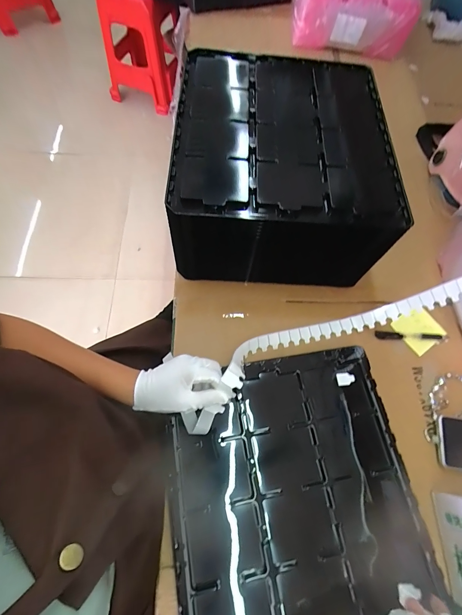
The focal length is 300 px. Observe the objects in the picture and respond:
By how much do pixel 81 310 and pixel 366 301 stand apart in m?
1.290

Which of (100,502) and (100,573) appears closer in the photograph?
(100,573)

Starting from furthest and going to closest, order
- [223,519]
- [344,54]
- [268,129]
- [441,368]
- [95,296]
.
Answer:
1. [95,296]
2. [344,54]
3. [441,368]
4. [268,129]
5. [223,519]

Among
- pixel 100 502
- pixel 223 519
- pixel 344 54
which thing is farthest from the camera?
pixel 344 54

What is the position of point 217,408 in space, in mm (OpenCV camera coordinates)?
(-19, 149, 439)

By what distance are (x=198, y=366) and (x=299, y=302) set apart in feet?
0.831

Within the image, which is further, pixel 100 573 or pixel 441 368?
pixel 441 368

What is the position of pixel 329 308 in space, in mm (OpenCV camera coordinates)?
(188, 1, 571)

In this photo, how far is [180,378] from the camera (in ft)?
1.336

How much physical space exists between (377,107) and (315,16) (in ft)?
1.606

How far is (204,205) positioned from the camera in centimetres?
41.0

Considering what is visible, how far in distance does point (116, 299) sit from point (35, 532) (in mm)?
1287

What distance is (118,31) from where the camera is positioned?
1403 mm

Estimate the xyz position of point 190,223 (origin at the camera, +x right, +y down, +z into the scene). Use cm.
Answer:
(-5.8, -11.9, 42.3)

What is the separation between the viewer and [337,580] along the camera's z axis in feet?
1.447

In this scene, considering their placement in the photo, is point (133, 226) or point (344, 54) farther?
point (133, 226)

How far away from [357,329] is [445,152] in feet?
1.558

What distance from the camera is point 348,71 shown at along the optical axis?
1.829 feet

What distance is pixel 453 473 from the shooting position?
17.83 inches

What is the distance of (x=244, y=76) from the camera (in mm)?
551

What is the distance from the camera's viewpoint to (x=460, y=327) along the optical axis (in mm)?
555

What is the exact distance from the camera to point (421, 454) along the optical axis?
46.8cm

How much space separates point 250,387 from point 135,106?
2035mm
